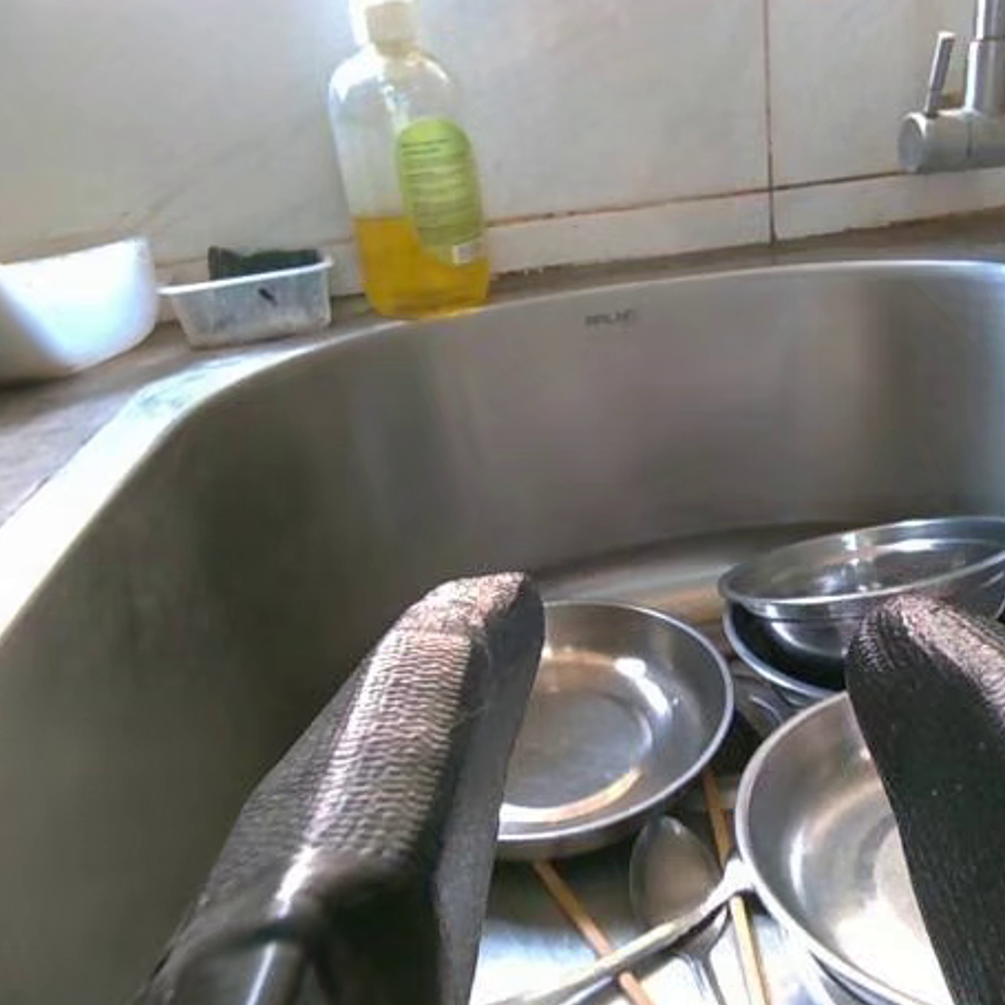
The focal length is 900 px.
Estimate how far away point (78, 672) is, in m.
0.234
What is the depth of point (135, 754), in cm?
24.9
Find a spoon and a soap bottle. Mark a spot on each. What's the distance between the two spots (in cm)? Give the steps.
Spoon: pixel (670, 866), depth ≈ 37.7 cm
Soap bottle: pixel (400, 142), depth ≈ 45.3 cm
Gap across the image ≈ 36.4 cm
Depth gap = 45.3 − 37.7 = 7.6 cm
Total distance = √(gap across the image² + depth gap²) = √(36.4² + 7.6²) = 37.2 cm
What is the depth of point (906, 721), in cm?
9.2
